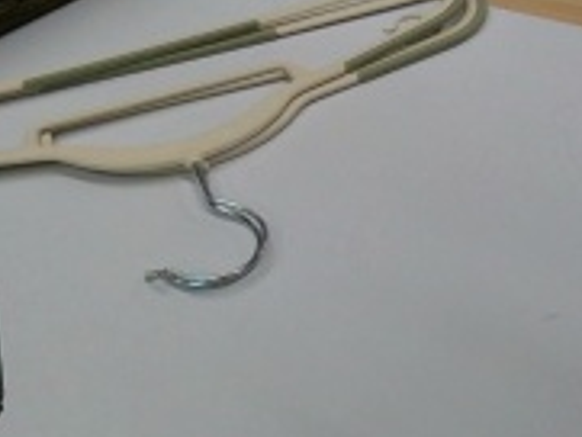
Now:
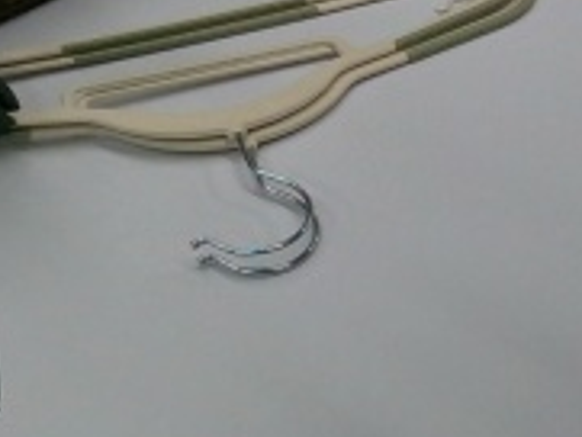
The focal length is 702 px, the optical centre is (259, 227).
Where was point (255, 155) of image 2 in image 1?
[208, 176]
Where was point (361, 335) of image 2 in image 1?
[316, 344]
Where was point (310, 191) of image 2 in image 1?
[263, 209]
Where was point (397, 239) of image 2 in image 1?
[348, 250]
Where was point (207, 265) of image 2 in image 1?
[165, 284]
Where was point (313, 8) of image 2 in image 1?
[265, 33]
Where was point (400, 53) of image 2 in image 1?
[350, 74]
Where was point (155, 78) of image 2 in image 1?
[112, 106]
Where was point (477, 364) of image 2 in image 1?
[427, 366]
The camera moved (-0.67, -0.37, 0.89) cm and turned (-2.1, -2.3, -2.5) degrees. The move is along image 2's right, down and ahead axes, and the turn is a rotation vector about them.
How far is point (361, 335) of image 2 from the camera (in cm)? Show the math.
Same point in image 1: (316, 344)
Lens distortion: small
Corrected for the turn = (316, 344) rotated by (2.1, 2.3, 2.5) degrees = (339, 321)
Parallax in x = 339 - 361 = -22 px
Pixels from centre = 339 - 259 = 80 px
Depth = (focal length * move right - pixels from centre * move ahead) / parallax = (702 * (-0.67) - 80 * 0.89) / (-22) = (-470.34 - 71.2) / (-22) = -541.54 / (-22) = 24.6 cm
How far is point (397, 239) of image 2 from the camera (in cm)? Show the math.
Same point in image 1: (348, 250)
Lens distortion: small
Corrected for the turn = (348, 250) rotated by (2.1, 2.3, 2.5) degrees = (376, 229)
Parallax in x = 376 - 397 = -21 px
Pixels from centre = 376 - 259 = 117 px
Depth = (focal length * move right - pixels from centre * move ahead) / parallax = (702 * (-0.67) - 117 * 0.89) / (-21) = (-470.34 - 104.13) / (-21) = -574.47 / (-21) = 27.4 cm
